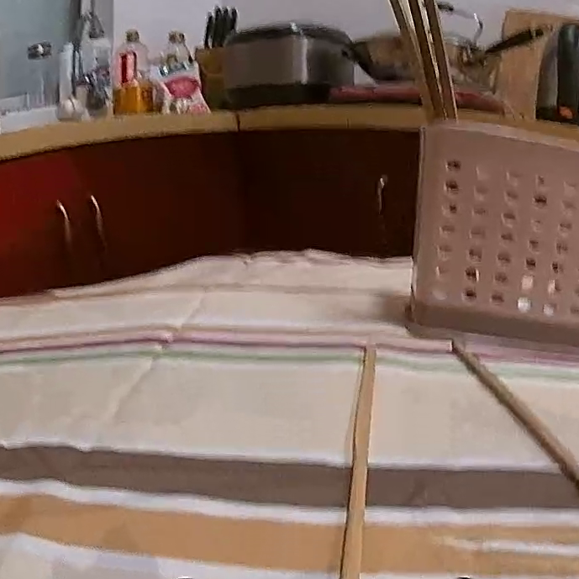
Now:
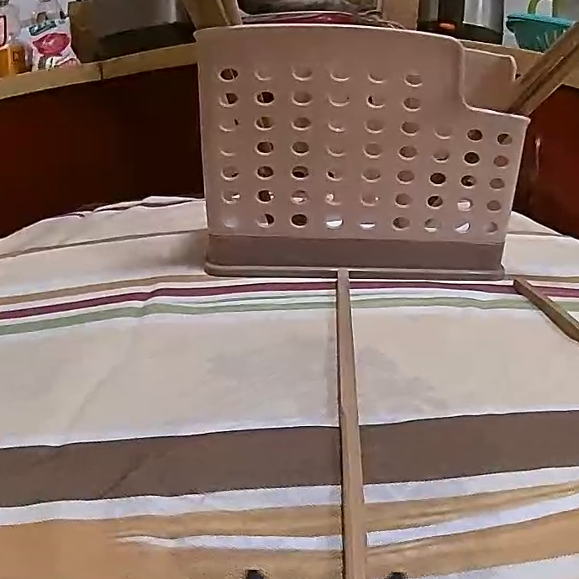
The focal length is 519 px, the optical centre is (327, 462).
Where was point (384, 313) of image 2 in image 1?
[569, 386]
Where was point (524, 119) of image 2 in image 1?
out of view
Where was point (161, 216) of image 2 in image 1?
[331, 274]
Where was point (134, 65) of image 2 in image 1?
[271, 120]
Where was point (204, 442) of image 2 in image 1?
[471, 473]
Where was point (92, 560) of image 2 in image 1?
[410, 555]
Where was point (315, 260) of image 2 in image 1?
[504, 332]
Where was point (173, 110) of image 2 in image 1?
[308, 168]
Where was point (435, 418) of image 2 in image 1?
out of view
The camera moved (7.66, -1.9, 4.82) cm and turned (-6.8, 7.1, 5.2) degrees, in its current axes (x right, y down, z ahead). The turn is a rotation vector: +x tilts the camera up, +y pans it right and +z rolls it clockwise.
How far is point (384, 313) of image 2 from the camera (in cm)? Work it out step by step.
Match in image 1: (569, 386)
Lens distortion: too large to triangulate
Estimated depth ~ 25.1 cm
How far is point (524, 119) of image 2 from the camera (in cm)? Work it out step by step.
Match in image 1: out of view, so can't triangulate
Estimated depth ~ 22.8 cm
